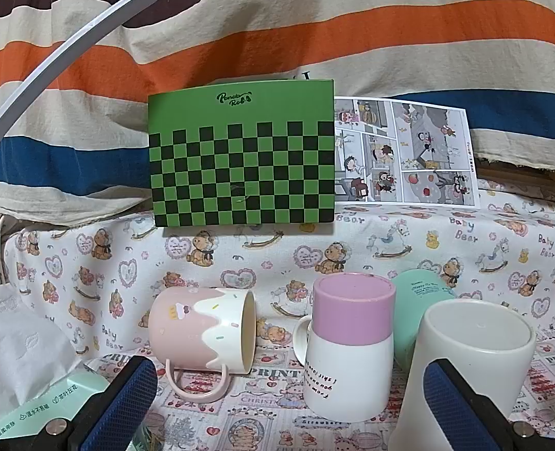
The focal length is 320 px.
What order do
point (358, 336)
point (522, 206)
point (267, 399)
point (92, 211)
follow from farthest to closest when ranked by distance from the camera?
point (522, 206)
point (92, 211)
point (267, 399)
point (358, 336)

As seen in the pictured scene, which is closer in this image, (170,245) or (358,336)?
(358,336)

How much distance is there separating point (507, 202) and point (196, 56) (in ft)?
1.53

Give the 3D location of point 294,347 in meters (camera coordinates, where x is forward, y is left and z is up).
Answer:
(0.294, -0.017, -0.119)

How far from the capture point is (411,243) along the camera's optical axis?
0.980ft

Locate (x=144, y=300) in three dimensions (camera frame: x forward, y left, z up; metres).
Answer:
(0.317, 0.146, -0.079)

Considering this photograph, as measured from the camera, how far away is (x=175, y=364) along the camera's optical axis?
0.847 feet

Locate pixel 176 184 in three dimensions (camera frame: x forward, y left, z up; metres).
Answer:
(0.285, 0.093, 0.040)

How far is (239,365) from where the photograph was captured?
0.25 metres

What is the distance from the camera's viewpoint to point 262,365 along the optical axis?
0.30 m

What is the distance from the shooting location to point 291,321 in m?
0.33

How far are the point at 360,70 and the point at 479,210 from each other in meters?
0.25

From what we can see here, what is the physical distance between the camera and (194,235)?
1.013ft

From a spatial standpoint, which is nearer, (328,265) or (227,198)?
(227,198)

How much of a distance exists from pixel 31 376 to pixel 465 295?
1.335 feet

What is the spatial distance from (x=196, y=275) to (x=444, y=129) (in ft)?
1.26

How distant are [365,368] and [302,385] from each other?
0.06m

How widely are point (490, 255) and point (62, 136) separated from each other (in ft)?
1.70

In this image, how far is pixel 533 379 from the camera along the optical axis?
0.22 m

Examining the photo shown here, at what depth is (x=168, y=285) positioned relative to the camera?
322 mm

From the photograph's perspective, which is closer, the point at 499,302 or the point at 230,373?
the point at 230,373

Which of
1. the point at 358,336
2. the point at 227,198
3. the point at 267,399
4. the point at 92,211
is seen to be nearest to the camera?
the point at 358,336

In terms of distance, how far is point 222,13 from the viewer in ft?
0.98
